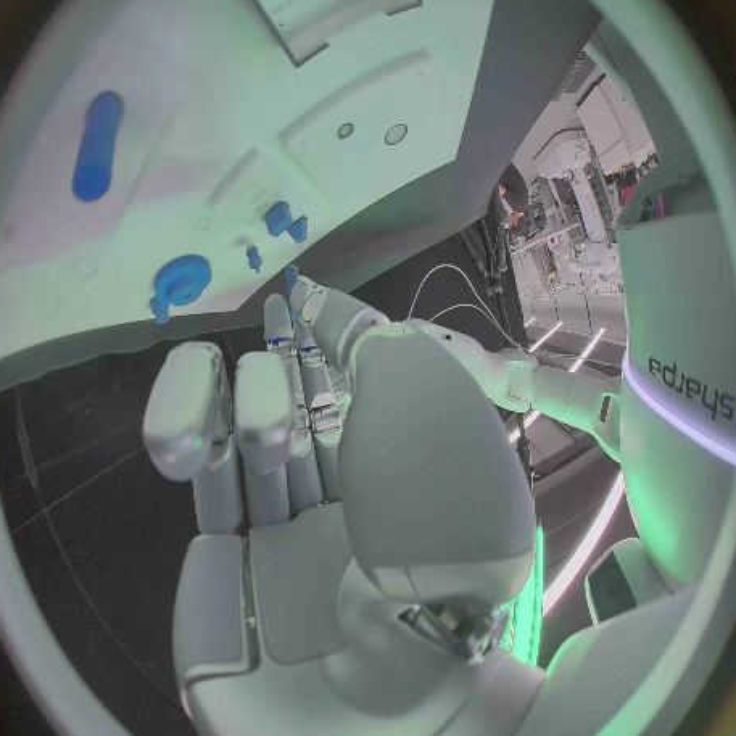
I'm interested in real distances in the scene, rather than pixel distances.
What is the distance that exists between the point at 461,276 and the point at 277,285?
1.874 feet

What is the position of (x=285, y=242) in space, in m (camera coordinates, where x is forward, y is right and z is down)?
(0.244, -0.102, -0.127)

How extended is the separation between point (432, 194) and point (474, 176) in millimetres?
82

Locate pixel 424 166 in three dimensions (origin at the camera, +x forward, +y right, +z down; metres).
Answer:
(0.219, 0.070, -0.198)

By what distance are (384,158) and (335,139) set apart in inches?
2.61

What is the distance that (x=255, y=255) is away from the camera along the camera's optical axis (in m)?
0.192

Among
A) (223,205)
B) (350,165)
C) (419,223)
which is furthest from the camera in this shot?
(419,223)

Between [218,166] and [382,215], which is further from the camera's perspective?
[382,215]

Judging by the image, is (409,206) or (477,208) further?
(477,208)

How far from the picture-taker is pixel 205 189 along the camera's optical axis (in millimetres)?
108

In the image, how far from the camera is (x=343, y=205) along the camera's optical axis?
23.1 cm

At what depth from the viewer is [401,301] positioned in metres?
0.678

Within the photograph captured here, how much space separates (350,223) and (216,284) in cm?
19.5

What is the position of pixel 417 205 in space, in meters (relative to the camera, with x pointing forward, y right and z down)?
(0.326, 0.086, -0.221)

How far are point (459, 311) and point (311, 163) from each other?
651 millimetres

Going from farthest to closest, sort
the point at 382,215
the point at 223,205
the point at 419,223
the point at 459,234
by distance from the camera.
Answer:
the point at 459,234 → the point at 419,223 → the point at 382,215 → the point at 223,205

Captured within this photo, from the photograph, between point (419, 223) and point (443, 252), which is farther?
point (443, 252)

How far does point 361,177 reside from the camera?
0.193 meters

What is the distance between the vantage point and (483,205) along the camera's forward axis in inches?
18.10

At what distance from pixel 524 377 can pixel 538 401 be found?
5.5 centimetres

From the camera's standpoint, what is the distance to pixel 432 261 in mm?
650

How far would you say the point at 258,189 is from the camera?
0.139 m

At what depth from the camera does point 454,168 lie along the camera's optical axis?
0.807ft
